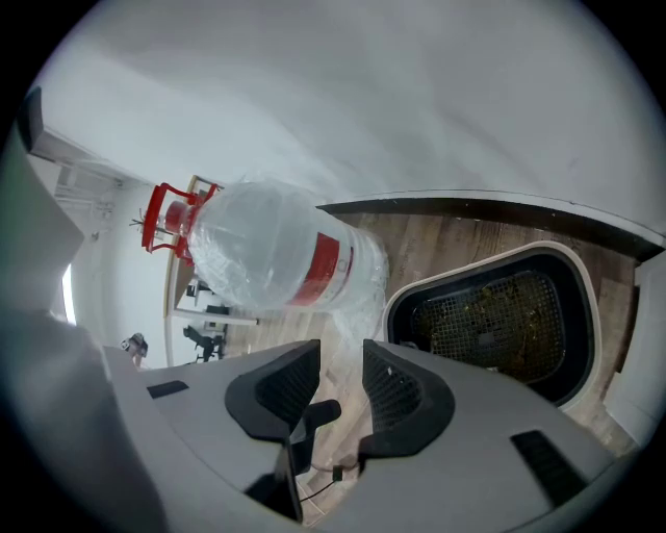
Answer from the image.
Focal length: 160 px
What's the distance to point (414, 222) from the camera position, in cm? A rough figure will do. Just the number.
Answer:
37
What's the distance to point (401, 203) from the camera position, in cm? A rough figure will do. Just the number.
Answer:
35
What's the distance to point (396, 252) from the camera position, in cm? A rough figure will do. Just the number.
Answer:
39
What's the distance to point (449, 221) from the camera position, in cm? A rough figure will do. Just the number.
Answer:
30
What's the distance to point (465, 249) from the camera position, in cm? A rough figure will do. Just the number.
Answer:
28
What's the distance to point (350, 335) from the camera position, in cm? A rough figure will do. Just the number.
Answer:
45
